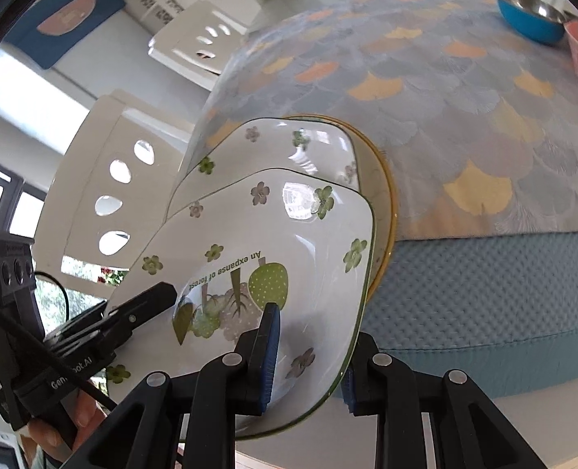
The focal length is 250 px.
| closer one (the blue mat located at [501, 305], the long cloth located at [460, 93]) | the blue mat |
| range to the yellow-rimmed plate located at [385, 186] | 14.4cm |
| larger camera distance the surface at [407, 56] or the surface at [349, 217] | the surface at [407, 56] |
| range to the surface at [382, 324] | 14.6cm |
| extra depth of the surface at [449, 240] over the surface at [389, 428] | 9.8cm |
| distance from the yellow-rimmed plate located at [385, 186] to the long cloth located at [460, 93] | 15.2cm |
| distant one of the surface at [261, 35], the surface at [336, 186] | the surface at [261, 35] |
